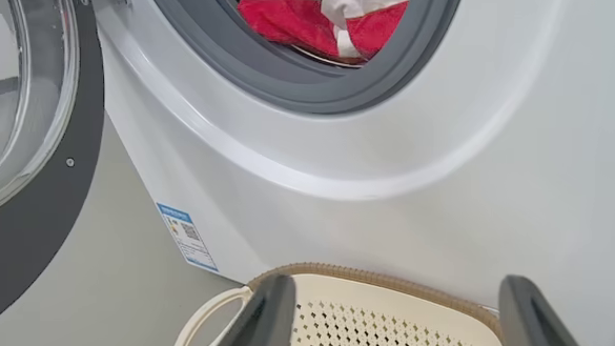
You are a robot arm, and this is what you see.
Operator: Report the depth value at the surface at (458, 286). [inches] Just the number.
Robot: 19
Operator: For my depth test, please say which of the surface at (227, 195) and the surface at (368, 231) is the farther object.
Robot: surface at (227, 195)
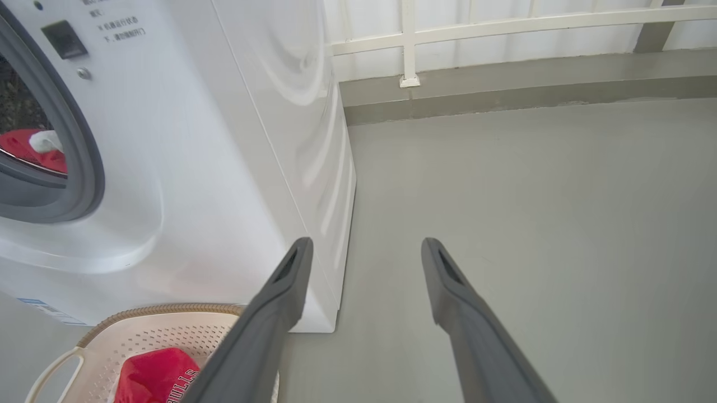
Operator: Report the depth value at the surface at (304, 183). [inches] Just the number.
Robot: 14
Operator: For my depth test, please say which of the surface at (550, 119) and the surface at (182, 292) is the farther object.
Robot: surface at (550, 119)
